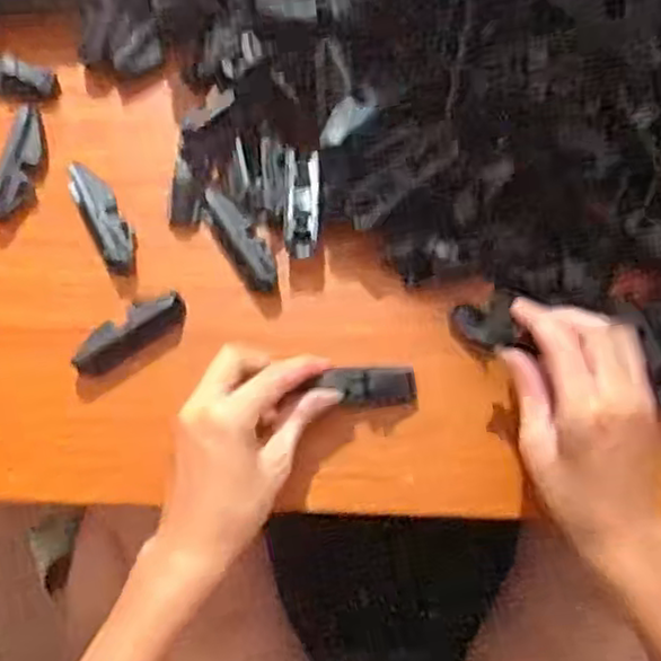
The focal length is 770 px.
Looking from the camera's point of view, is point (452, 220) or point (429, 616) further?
point (429, 616)

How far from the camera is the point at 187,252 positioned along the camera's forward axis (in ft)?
1.65

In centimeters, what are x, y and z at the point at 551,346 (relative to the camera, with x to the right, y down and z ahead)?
(11.3, 0.9, 39.2)

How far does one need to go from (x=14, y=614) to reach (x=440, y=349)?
2.571 feet

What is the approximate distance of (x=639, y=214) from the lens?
442 mm

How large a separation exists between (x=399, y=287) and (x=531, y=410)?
11.1 cm

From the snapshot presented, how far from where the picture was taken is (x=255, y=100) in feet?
1.55

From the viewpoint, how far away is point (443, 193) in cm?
45.3

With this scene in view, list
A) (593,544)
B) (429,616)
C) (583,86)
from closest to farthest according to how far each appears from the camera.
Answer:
(593,544), (583,86), (429,616)

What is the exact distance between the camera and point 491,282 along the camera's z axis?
458 mm

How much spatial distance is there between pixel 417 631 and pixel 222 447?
37.1 cm

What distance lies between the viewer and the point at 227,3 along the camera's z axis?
0.46 meters

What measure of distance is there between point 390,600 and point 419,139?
42.3 cm

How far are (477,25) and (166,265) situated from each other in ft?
0.77

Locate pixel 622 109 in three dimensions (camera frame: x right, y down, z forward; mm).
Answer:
(162, -121, 433)

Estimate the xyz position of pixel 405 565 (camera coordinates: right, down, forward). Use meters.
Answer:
(0.068, 0.214, 0.683)

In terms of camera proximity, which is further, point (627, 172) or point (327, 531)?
point (327, 531)

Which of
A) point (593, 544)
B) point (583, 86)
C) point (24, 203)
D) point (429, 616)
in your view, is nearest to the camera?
point (593, 544)

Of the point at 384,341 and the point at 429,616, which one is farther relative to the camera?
the point at 429,616

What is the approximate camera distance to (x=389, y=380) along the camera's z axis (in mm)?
444

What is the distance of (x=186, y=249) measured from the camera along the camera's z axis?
503mm

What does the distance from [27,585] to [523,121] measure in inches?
33.68

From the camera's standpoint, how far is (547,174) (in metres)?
0.45
